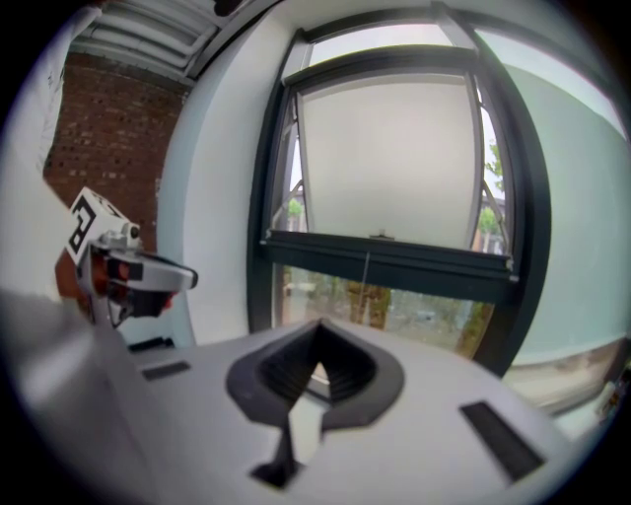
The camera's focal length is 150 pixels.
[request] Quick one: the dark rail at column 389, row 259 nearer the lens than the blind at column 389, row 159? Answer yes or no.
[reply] Yes
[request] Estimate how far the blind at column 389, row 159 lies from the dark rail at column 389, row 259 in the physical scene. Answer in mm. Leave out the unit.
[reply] 461
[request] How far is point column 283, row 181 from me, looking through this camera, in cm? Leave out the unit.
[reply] 65.4
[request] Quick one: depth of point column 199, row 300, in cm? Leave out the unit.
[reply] 40.8
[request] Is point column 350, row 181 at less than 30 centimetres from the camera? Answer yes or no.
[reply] No
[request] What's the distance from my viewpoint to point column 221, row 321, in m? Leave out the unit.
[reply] 0.488
